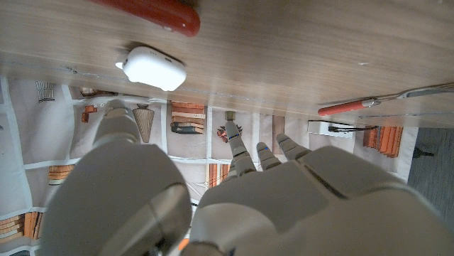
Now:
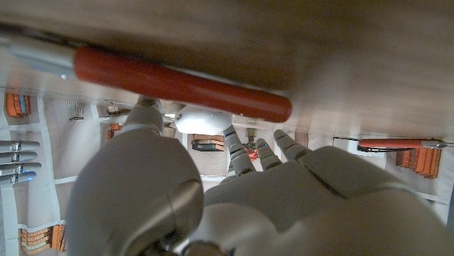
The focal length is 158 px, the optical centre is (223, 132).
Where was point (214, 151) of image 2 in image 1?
[194, 133]
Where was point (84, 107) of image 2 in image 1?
[55, 87]
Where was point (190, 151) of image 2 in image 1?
[169, 134]
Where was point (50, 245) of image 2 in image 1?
[22, 233]
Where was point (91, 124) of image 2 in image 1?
[63, 106]
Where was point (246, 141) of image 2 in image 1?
[224, 124]
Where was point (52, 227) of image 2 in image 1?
[23, 215]
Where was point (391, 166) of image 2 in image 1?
[359, 146]
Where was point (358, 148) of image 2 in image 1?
[329, 129]
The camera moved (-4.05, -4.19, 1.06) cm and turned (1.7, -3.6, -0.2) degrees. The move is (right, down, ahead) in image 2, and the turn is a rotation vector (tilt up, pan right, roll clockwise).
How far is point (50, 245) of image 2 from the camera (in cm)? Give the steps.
In image 1: (22, 233)
Lens distortion: small, but non-square pixels can throw off triangulation
Depth: about 62.2 cm
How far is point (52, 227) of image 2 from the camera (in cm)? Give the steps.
In image 1: (23, 215)
Lens distortion: small, but non-square pixels can throw off triangulation
Depth: about 61.6 cm
